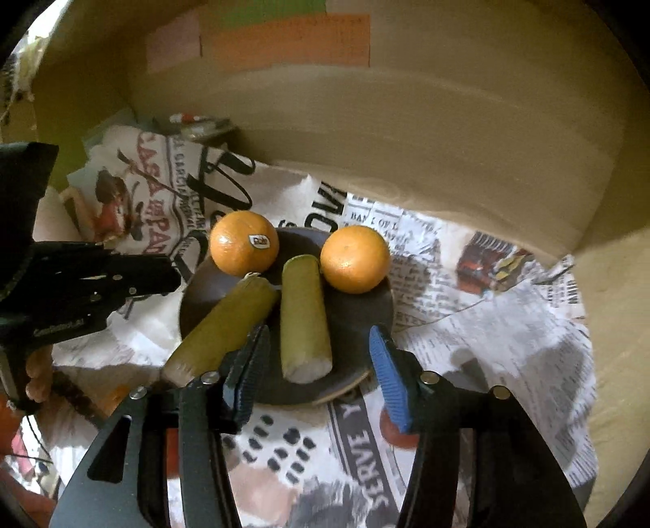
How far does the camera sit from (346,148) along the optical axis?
27.4 centimetres

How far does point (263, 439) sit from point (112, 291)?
0.460 ft

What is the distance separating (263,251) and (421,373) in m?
0.173

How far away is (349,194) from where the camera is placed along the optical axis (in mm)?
313

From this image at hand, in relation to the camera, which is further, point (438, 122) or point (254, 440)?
point (438, 122)

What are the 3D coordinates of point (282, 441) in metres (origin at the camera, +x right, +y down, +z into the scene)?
(-0.026, 0.123, 0.147)

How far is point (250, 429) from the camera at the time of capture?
151 mm

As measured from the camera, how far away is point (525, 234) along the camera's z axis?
23.3cm

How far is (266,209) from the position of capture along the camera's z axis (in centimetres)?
30.2

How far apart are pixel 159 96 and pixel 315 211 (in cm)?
36.1

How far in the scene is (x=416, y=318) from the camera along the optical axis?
225 millimetres

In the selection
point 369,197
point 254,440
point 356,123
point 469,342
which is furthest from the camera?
point 369,197

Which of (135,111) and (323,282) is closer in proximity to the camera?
(323,282)

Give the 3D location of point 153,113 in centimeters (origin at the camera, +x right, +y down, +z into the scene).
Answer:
(-31.0, -29.2, 32.5)

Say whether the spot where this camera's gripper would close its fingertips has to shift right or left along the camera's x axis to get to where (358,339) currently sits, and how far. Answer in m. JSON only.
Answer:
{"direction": "right", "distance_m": 0.031}

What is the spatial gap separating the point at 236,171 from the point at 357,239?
160 millimetres

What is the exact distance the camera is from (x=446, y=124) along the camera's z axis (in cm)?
20.4

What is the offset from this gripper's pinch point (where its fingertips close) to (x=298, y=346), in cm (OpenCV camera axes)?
(-1.5, 1.6, 3.4)

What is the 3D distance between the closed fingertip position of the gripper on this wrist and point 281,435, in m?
0.090

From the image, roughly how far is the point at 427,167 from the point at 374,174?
0.066 metres

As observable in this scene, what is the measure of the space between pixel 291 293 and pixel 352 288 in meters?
0.053

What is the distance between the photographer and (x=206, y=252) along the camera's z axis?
28.1 cm

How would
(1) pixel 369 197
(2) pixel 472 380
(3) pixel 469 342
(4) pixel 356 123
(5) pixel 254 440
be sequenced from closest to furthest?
(5) pixel 254 440 < (2) pixel 472 380 < (3) pixel 469 342 < (4) pixel 356 123 < (1) pixel 369 197

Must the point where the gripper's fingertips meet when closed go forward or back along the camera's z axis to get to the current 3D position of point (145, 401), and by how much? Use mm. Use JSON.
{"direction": "back", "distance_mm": 73}

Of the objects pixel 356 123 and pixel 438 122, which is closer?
pixel 438 122

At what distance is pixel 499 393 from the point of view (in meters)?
0.061

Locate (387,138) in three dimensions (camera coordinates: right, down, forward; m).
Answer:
(0.077, -0.146, 0.245)
